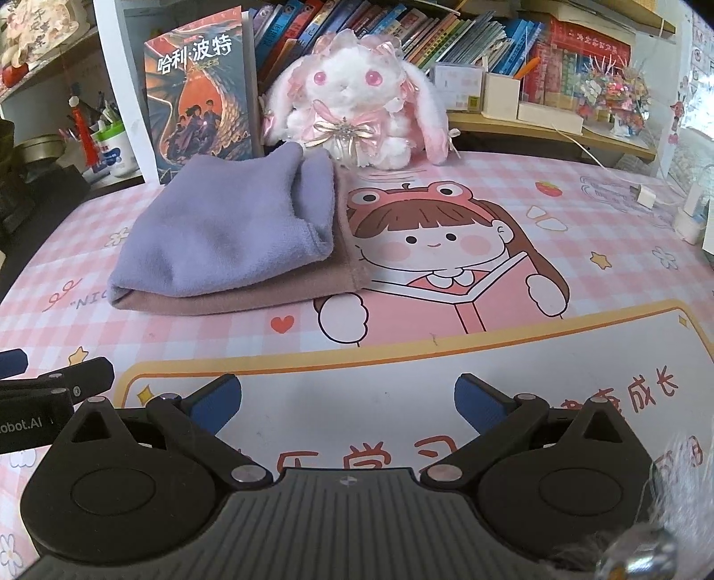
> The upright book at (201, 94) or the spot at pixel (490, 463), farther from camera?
upright book at (201, 94)
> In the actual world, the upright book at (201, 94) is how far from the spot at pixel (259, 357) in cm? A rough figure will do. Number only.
35
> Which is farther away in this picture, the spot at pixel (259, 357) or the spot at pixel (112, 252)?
spot at pixel (112, 252)
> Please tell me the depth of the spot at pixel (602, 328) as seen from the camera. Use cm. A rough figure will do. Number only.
20
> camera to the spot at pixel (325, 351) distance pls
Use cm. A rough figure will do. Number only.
21
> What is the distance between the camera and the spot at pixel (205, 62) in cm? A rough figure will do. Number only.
31
